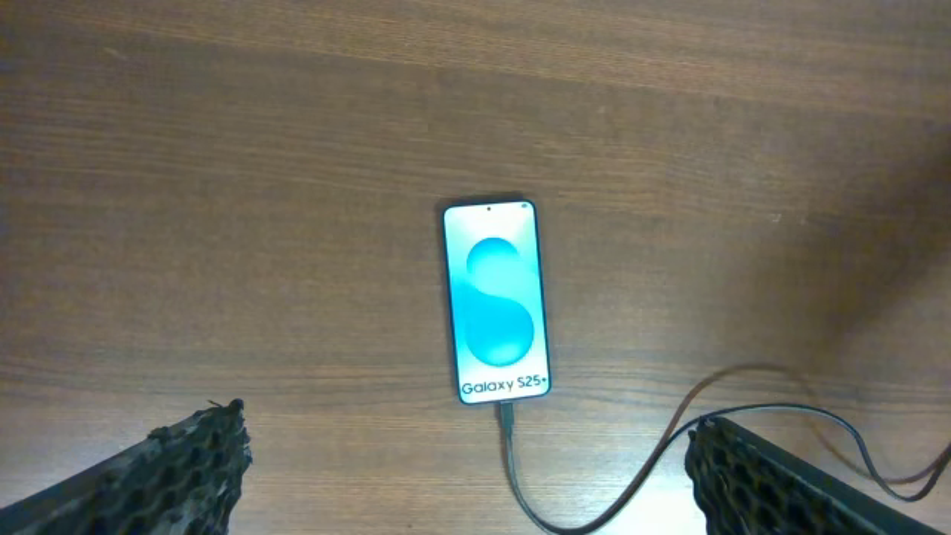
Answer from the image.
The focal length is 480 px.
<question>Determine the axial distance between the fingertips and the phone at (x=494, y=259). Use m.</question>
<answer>0.278 meters.</answer>
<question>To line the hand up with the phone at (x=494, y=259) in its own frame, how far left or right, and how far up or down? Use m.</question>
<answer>0.014 meters right, 0.091 meters down.</answer>
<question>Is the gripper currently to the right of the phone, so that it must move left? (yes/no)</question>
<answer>No.</answer>
